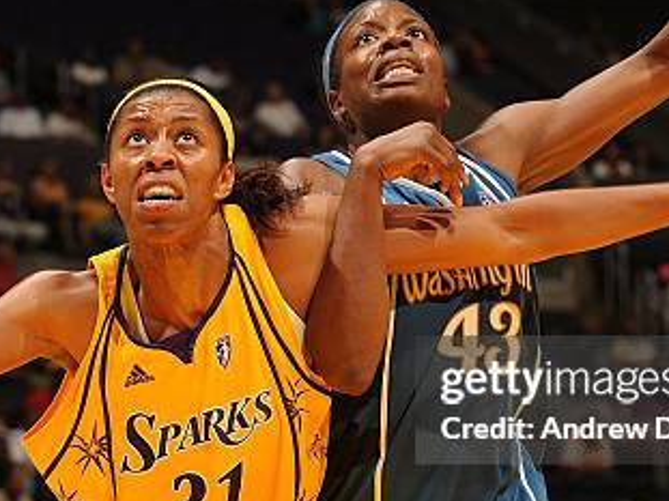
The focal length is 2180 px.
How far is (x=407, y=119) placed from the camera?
5215 millimetres

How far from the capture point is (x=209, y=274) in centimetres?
467

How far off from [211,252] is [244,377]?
0.30m

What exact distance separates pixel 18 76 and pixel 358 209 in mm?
17870

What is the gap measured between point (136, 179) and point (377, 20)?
1.01m

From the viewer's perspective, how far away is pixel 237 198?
16.1 ft

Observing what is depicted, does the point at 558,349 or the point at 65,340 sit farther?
the point at 558,349

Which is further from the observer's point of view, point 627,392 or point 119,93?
point 119,93

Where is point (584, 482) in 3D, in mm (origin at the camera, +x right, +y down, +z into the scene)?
(1658, 1544, 14520)

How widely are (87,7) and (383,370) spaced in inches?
788

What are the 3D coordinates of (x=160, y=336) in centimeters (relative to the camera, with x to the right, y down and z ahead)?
(-37, 18, 463)

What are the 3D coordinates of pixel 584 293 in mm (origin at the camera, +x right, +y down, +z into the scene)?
(1555, 268, 13614)

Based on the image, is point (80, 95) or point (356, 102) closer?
point (356, 102)

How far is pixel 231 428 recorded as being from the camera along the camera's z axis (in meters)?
4.51

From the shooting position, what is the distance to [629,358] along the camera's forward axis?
7.48 meters

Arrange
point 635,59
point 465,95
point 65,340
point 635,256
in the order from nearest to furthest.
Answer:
point 65,340
point 635,59
point 635,256
point 465,95

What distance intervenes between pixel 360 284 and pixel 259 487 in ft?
1.55

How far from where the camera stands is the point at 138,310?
4685mm

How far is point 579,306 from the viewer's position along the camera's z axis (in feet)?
43.4

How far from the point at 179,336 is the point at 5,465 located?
10.2 metres

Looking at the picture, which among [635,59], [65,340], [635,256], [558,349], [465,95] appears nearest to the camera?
[65,340]

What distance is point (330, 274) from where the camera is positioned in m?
4.63

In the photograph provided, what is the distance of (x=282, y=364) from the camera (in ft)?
15.0
